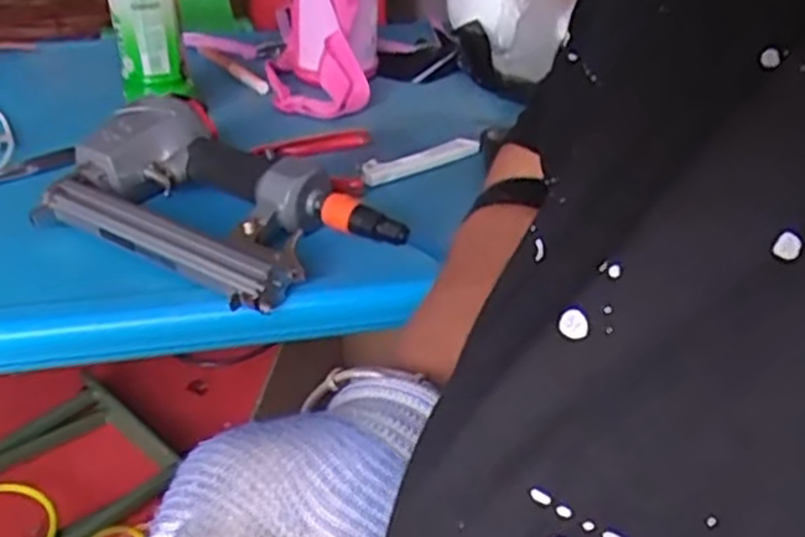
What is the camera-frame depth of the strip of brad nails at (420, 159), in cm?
71.6
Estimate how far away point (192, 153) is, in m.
0.58
